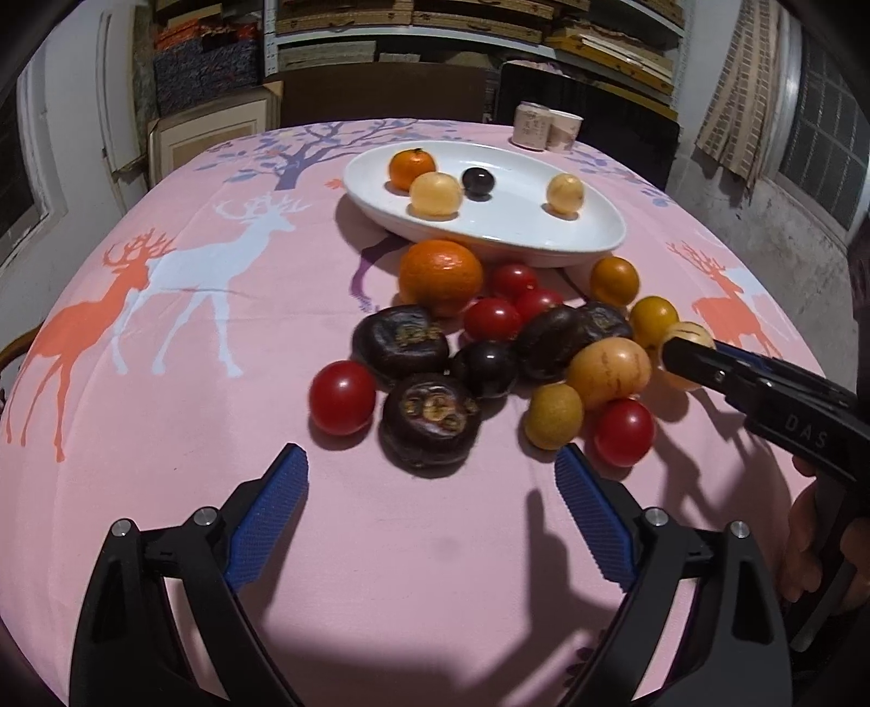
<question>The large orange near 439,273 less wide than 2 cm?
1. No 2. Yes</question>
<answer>1</answer>
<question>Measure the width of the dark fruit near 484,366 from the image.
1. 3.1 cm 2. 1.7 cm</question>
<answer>1</answer>
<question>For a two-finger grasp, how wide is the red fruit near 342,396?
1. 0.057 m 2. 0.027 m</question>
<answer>2</answer>
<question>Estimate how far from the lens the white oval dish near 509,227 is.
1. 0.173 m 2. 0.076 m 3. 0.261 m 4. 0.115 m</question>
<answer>3</answer>
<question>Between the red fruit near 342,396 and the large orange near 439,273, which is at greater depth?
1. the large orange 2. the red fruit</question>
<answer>1</answer>
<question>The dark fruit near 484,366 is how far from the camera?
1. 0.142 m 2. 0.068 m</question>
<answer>1</answer>
